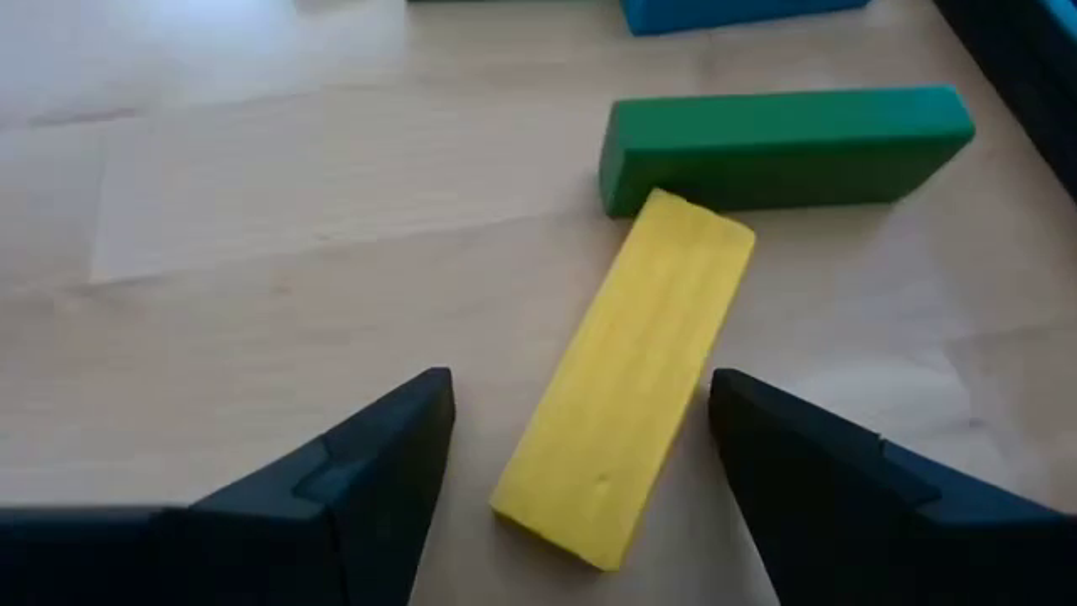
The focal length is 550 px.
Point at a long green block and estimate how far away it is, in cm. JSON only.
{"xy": [785, 150], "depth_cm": 11.4}
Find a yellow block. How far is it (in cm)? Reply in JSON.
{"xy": [628, 399], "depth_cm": 10.2}
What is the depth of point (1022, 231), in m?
0.133
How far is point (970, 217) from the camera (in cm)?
13.4
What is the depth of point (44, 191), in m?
0.131
